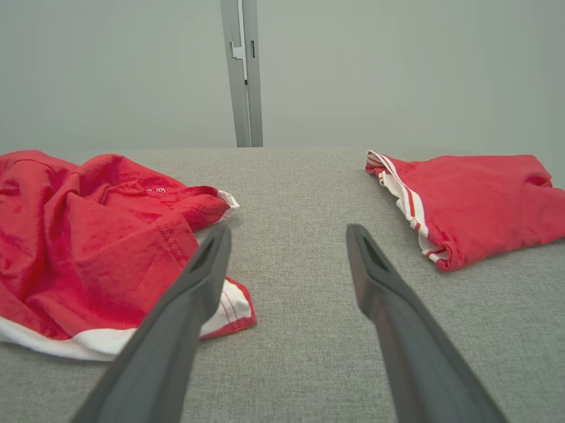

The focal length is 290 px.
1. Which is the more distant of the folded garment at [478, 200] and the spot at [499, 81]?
the spot at [499, 81]
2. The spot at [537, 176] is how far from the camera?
31.6 centimeters
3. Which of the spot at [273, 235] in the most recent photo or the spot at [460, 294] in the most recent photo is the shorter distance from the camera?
the spot at [460, 294] in the most recent photo
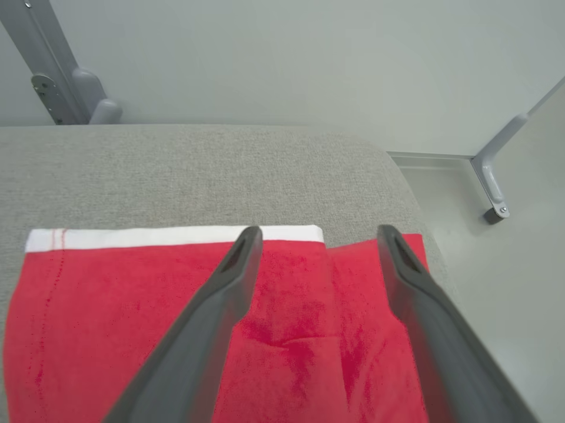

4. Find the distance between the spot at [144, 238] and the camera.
21.0 centimeters
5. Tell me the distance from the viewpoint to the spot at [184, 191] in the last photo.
24.6 centimeters
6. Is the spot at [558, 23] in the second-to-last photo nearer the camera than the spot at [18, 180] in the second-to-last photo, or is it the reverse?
the spot at [18, 180] in the second-to-last photo
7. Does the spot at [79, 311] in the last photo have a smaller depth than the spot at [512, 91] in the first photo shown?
yes
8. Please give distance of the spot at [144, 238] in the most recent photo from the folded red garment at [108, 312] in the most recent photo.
5.2 centimeters
